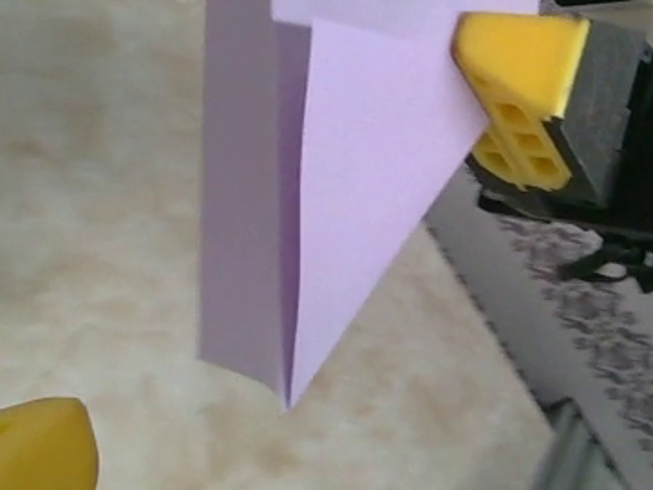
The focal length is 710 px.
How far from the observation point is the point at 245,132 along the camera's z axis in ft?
0.62

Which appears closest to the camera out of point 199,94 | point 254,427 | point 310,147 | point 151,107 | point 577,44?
point 310,147

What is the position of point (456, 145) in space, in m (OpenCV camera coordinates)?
(0.039, -0.030, 0.209)

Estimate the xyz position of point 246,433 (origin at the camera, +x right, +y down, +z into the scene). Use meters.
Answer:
(-0.042, 0.100, 0.397)

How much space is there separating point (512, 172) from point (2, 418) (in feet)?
0.60

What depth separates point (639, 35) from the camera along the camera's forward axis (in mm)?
219

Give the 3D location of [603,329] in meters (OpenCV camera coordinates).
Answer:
(0.282, 0.087, 0.713)

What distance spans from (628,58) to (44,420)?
19.9 cm

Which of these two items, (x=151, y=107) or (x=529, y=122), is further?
(x=151, y=107)

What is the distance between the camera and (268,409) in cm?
41.8

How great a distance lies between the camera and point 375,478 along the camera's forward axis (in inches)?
17.97

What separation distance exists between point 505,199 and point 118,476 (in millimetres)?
209

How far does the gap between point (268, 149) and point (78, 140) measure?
0.880 ft

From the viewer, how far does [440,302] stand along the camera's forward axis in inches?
25.20

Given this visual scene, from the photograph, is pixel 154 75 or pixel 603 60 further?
pixel 154 75

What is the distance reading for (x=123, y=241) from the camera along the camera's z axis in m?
0.40

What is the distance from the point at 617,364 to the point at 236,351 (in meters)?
0.61

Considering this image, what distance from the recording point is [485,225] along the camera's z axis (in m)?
0.75

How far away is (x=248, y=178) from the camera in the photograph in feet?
0.62

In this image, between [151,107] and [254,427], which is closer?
[254,427]

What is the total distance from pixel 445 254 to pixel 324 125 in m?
0.57

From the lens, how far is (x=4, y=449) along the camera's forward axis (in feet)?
0.27

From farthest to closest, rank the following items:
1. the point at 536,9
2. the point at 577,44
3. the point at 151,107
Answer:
the point at 151,107 > the point at 536,9 > the point at 577,44
